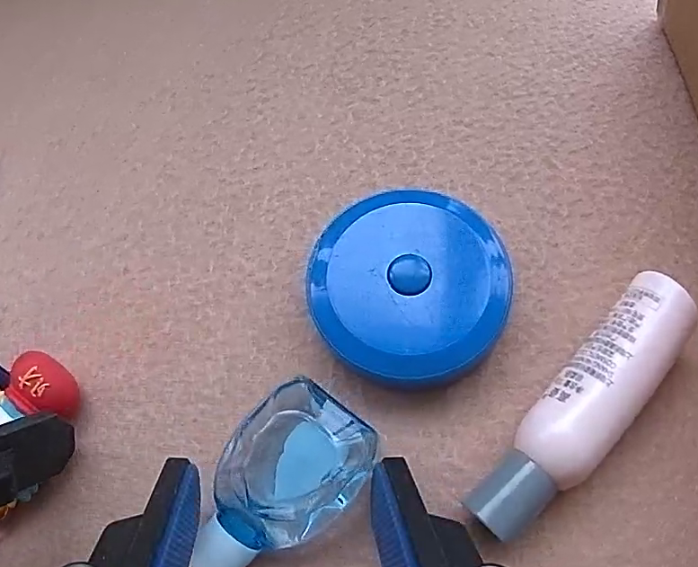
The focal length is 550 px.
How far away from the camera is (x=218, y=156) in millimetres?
168

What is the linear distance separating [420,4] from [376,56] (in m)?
0.03

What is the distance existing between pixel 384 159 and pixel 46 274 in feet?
0.37

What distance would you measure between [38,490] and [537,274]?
0.495ft

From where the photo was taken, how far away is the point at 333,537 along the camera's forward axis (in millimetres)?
120

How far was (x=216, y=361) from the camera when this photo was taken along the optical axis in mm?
141

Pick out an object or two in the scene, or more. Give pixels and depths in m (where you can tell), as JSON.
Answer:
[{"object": "small clear-blue bottle", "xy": [295, 472]}, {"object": "pink bottle", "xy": [605, 373], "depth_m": 0.110}, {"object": "round blue tape measure", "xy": [411, 292], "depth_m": 0.128}]

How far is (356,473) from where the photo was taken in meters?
0.12

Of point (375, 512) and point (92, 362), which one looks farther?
point (92, 362)

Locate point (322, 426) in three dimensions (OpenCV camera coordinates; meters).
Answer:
(-0.005, 0.031, 0.116)

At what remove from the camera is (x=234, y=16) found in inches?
7.67

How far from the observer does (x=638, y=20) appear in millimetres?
173

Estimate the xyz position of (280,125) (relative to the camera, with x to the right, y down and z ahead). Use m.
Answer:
(-0.021, -0.050, 0.169)

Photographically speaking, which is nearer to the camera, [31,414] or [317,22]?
[31,414]

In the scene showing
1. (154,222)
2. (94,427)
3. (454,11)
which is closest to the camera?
(94,427)

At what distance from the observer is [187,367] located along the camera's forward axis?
0.14m

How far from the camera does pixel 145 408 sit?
0.14 meters

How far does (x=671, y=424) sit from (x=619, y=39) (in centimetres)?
13.3
